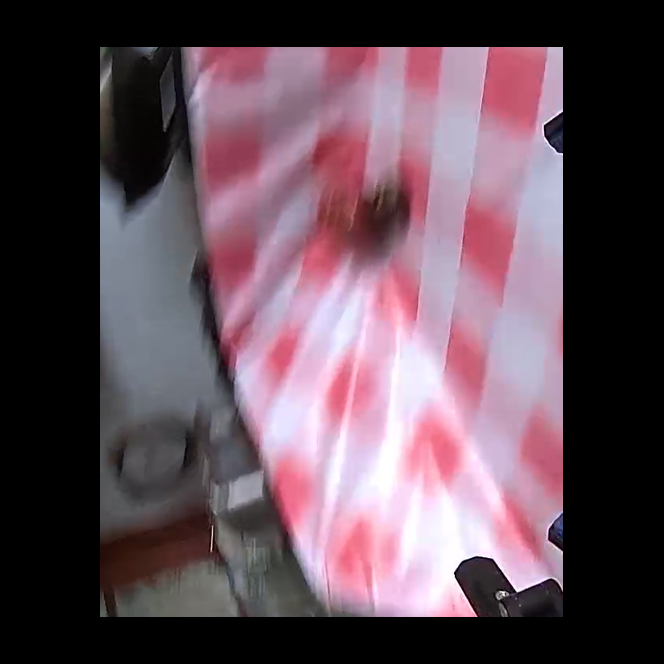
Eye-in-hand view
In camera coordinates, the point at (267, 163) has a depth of 452 mm.
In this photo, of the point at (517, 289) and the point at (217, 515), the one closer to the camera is the point at (517, 289).
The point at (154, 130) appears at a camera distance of 634 mm.
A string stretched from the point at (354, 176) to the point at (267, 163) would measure 92 mm.
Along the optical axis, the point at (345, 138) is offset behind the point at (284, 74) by 62 mm.
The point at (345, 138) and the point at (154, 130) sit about 338 mm from each other.
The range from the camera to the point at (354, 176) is 486 mm.
